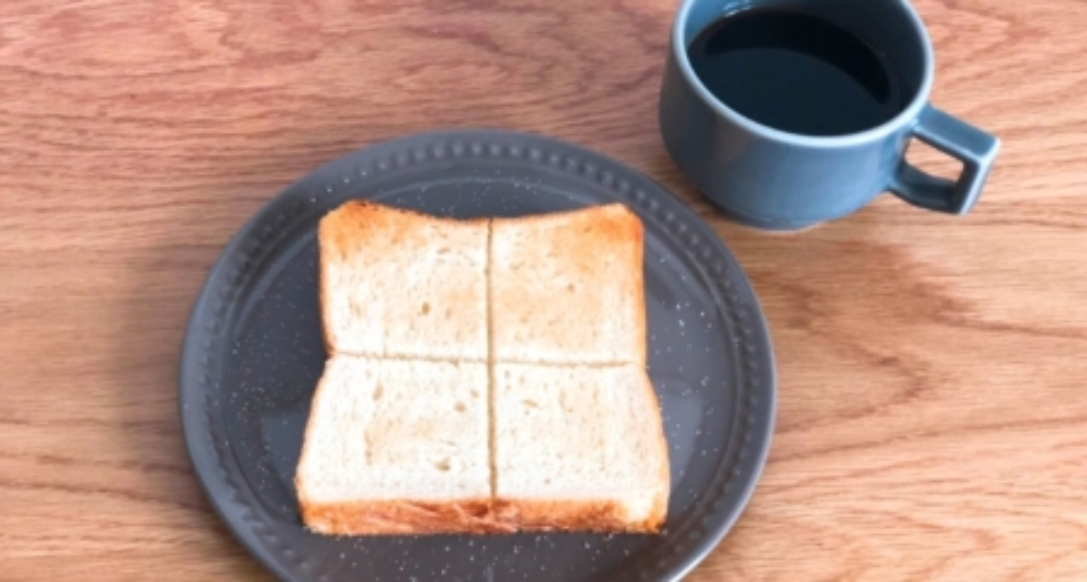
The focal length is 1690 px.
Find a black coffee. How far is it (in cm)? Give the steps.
Pixel: (797, 73)
Edge pixels: (692, 44), (906, 103)
Span in the image = sqrt((906 - 692)^2 + (103 - 44)^2) = 222 px
Physical span: about 7.7 cm
Depth = focal length * physical span / span in the image = 1690 * 7.7 / 222 = 58.6 cm
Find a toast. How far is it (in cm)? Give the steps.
Pixel: (481, 377)
Edge pixels: (326, 372), (651, 386)
Span in the image = sqrt((651 - 326)^2 + (386 - 372)^2) = 325 px
Physical span: about 10.6 cm
Depth = focal length * physical span / span in the image = 1690 * 10.6 / 325 = 55.1 cm
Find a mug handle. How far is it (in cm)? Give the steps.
Pixel: (957, 149)
Edge pixels: (923, 207), (969, 124)
Span in the image = sqrt((969 - 923)^2 + (207 - 124)^2) = 95 px
Physical span: about 3.1 cm
Depth = focal length * physical span / span in the image = 1690 * 3.1 / 95 = 55.1 cm
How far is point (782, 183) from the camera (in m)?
0.567
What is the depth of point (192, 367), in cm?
55.0
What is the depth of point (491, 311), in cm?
56.7
